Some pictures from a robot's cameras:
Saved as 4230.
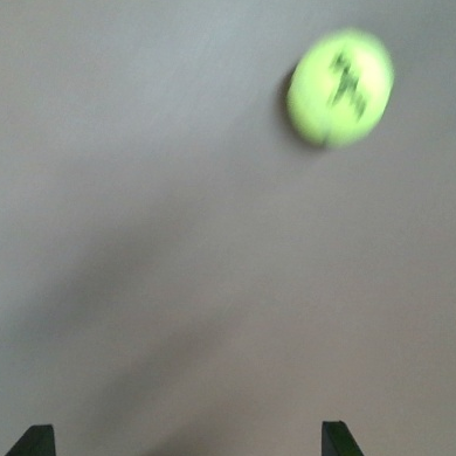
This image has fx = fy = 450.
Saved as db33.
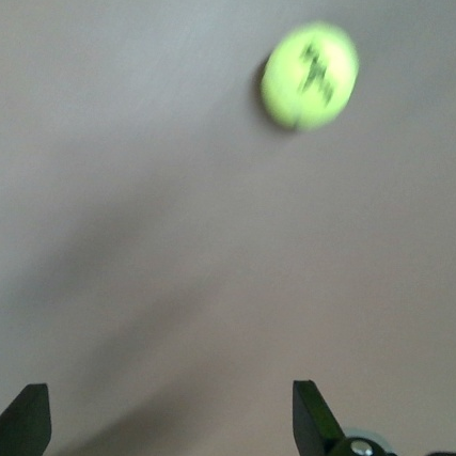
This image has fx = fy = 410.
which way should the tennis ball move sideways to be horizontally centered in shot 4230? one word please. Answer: Left.
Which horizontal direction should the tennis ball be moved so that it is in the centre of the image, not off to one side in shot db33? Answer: Left.
